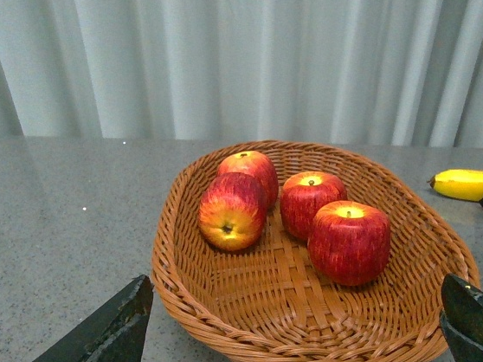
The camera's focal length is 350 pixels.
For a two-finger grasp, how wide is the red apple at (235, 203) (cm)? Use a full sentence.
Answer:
The red apple at (235, 203) is roughly 6.3 centimeters across.
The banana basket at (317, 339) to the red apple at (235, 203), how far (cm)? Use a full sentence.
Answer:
The actual distance between the banana basket at (317, 339) and the red apple at (235, 203) is close to 13.2 centimeters.
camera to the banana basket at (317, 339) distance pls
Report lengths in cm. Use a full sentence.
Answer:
In camera coordinates, the banana basket at (317, 339) has a depth of 25.4 centimeters.
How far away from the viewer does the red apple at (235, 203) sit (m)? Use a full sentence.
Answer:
From where the picture was taken, the red apple at (235, 203) is about 0.310 meters away.
